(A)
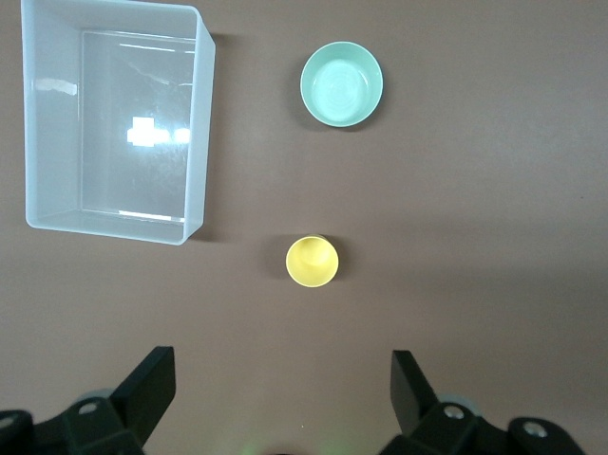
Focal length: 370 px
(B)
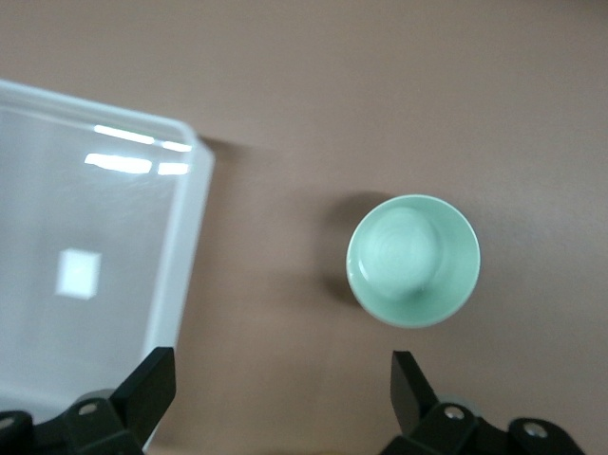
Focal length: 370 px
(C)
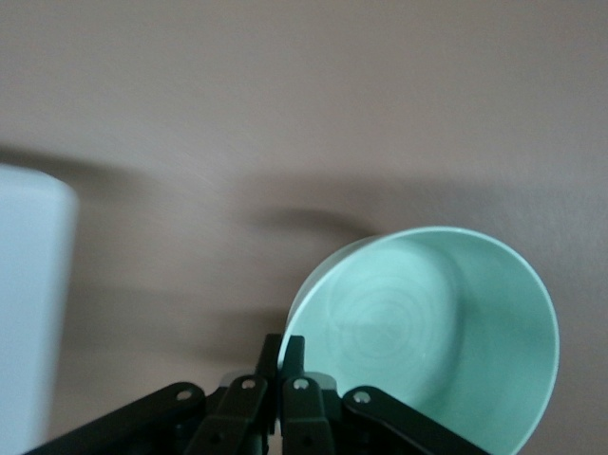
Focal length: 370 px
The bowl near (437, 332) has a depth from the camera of 19.2 centimetres.
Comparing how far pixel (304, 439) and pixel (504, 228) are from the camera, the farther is pixel (504, 228).
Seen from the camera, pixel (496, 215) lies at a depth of 20.1 centimetres.
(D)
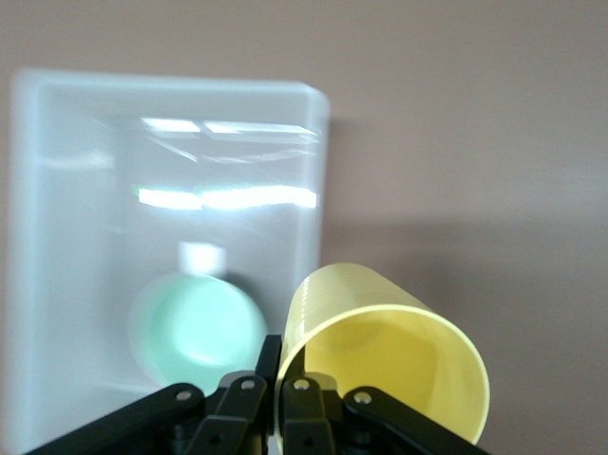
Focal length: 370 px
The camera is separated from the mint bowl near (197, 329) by 38.9 centimetres.
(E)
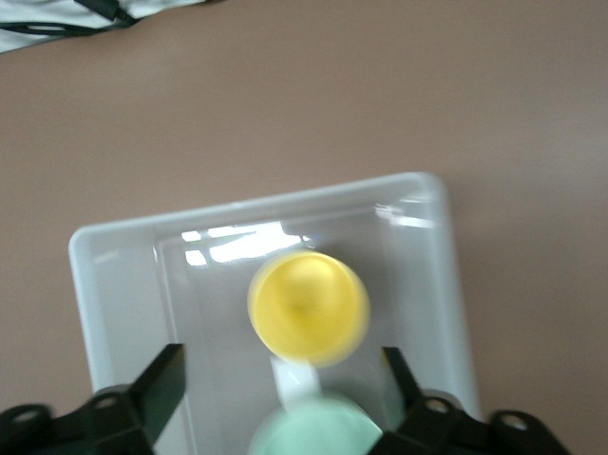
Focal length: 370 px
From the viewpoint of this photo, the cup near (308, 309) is 29.0 centimetres away.
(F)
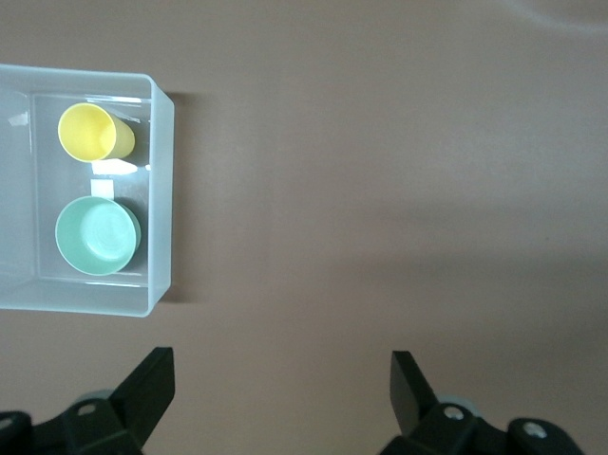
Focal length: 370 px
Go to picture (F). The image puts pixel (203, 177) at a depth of 57.6 centimetres.
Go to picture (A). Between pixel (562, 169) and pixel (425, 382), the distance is 60.5 centimetres.
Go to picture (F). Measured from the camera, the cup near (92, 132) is 53.0 centimetres away.
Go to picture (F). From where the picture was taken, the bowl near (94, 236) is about 58.2 centimetres away.
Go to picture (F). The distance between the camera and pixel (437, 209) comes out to 58.7 centimetres.
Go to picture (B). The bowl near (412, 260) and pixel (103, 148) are 32.4 centimetres apart.
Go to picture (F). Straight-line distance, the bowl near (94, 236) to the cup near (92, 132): 16.2 centimetres.
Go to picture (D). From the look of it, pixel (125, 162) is 39.0 centimetres from the camera.
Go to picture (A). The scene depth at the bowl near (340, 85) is 57.5 centimetres.
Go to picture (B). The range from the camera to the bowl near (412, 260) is 37.1 centimetres.
